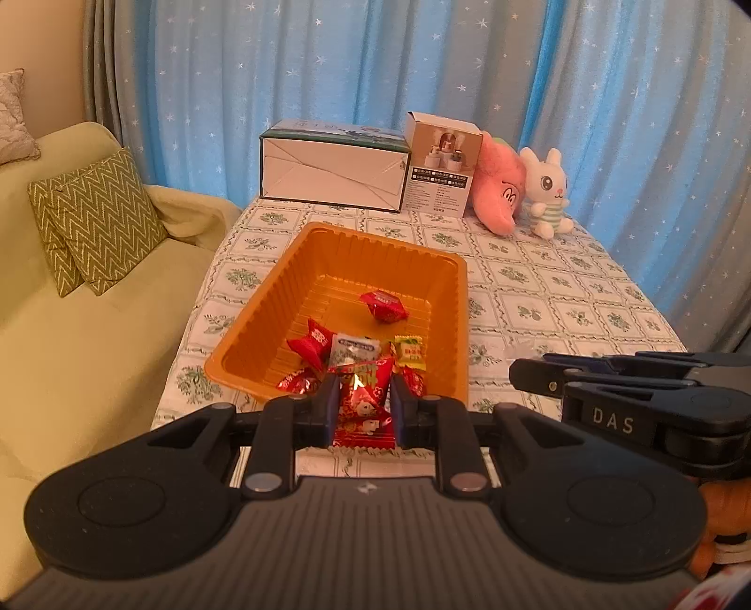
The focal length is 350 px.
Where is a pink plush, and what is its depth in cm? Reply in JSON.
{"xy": [499, 179], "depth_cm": 64.5}
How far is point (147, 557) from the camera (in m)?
0.035
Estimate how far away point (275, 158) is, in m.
0.587
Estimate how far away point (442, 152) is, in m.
0.601
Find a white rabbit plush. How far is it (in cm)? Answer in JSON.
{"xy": [546, 185], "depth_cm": 61.0}
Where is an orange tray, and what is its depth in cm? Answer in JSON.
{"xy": [319, 280], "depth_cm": 46.3}
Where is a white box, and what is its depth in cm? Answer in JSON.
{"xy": [319, 162], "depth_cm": 59.4}
